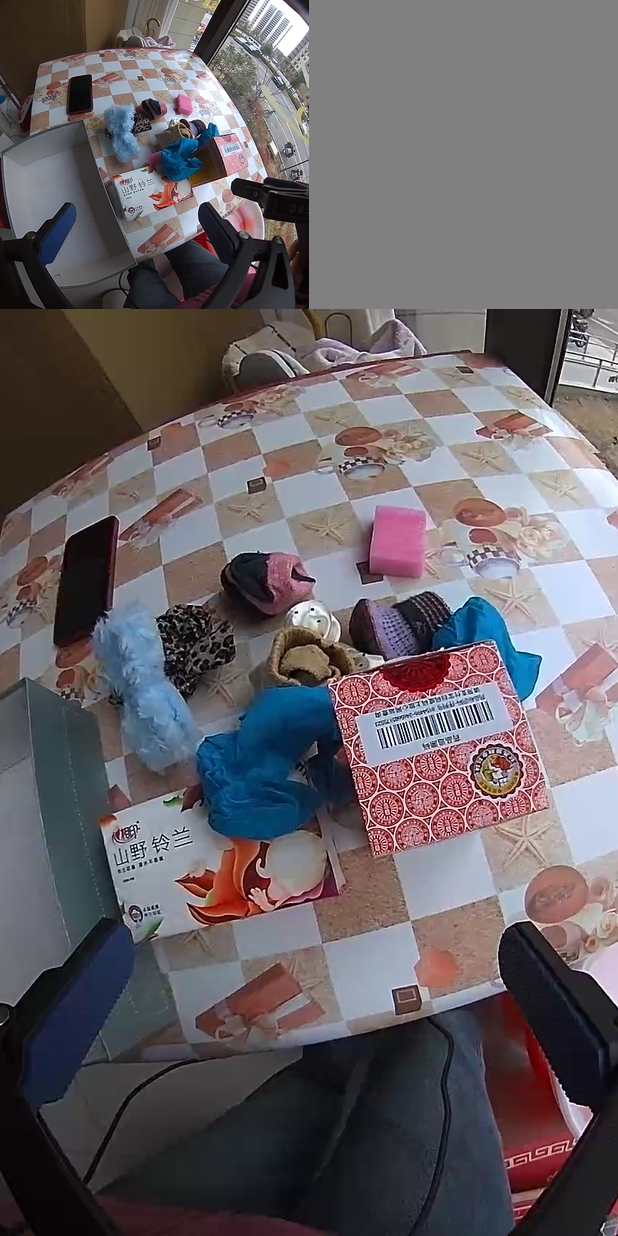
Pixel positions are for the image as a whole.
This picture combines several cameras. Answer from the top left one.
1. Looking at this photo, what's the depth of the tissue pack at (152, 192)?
Roughly 27.3 cm
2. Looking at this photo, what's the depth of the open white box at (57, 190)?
Roughly 27.3 cm
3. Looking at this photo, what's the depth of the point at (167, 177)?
Roughly 29.1 cm
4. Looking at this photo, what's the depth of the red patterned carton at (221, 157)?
Roughly 24.4 cm
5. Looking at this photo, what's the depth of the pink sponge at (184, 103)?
Roughly 44.2 cm
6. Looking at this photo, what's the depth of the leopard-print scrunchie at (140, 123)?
Roughly 35.1 cm
